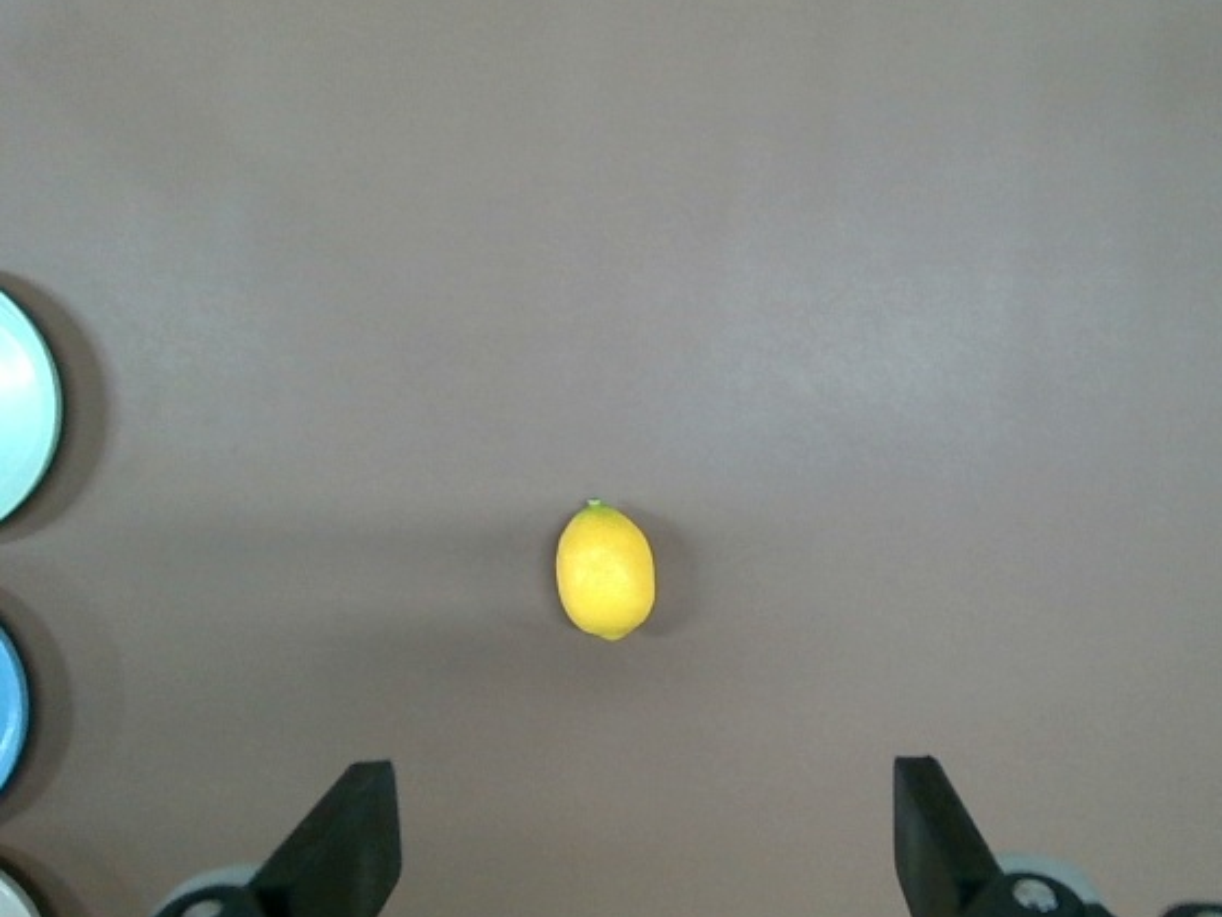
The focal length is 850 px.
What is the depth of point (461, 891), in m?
0.60
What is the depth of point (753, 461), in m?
0.58
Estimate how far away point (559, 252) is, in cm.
57.8
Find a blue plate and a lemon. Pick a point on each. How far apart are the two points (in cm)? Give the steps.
Blue plate: at (12, 667), depth ≈ 58.8 cm
Lemon: at (603, 551), depth ≈ 54.2 cm
Offset across the image ≈ 43.0 cm
Depth offset = 58.8 - 54.2 = 4.6 cm
Total distance = √(offset across the image² + depth offset²) = √(43.0² + 4.6²) = 43.2 cm
